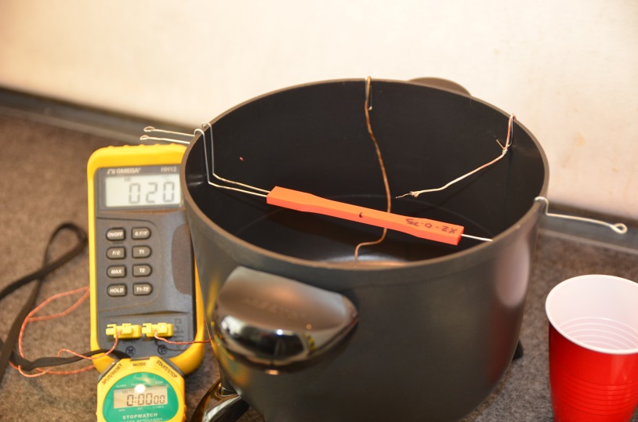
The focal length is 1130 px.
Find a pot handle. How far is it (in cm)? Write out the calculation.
Position in the image: (277, 319)
Edge pixels: (213, 315), (354, 326)
Size in pixels = sqrt((354 - 213)**2 + (326 - 315)**2) = 141 px
Physical size ~ 9.5 cm
Distance = focal length * physical size / size in pixels = 1130 * 9.5 / 141 = 76.1 cm
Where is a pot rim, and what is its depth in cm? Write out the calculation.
Position in the image: (340, 266)
Edge pixels: (183, 188), (544, 207)
Size in pixels = sqrt((544 - 183)**2 + (207 - 188)**2) = 361 px
Physical size ~ 24.6 cm
Distance = focal length * physical size / size in pixels = 1130 * 24.6 / 361 = 77.0 cm
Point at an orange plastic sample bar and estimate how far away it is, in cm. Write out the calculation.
Position in the image: (366, 216)
Edge pixels: (269, 194), (460, 236)
Size in pixels = sqrt((460 - 269)**2 + (236 - 194)**2) = 196 px
Physical size ~ 15.7 cm
Distance = focal length * physical size / size in pixels = 1130 * 15.7 / 196 = 90.5 cm
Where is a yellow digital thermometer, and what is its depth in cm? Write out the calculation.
Position in the image: (142, 257)
Edge pixels: (129, 146), (154, 355)
Size in pixels = sqrt((154 - 129)**2 + (355 - 146)**2) = 210 px
Physical size ~ 19.3 cm
Distance = focal length * physical size / size in pixels = 1130 * 19.3 / 210 = 103.9 cm
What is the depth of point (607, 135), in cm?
112.3
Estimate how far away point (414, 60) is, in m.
1.190
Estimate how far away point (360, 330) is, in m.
0.775
